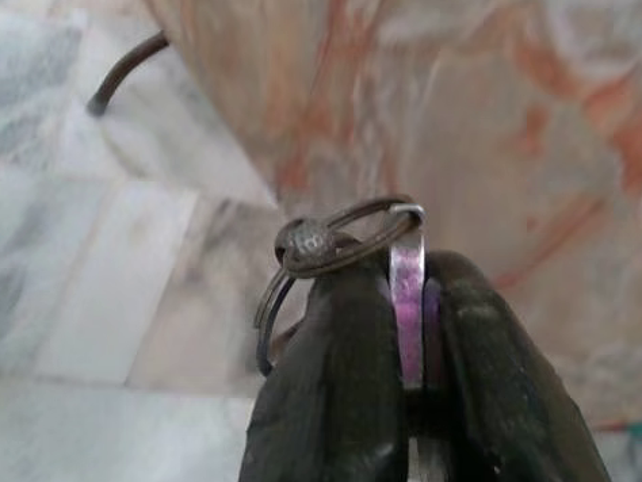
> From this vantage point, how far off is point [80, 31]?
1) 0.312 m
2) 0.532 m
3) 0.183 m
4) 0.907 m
4
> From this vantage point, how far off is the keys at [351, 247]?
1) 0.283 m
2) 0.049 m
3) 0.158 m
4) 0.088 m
4
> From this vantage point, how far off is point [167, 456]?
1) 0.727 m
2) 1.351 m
1
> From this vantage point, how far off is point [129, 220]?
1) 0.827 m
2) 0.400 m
1
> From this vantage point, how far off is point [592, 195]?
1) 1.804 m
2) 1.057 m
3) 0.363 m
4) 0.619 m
3
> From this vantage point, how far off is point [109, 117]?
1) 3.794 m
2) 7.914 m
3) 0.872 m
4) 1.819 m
3
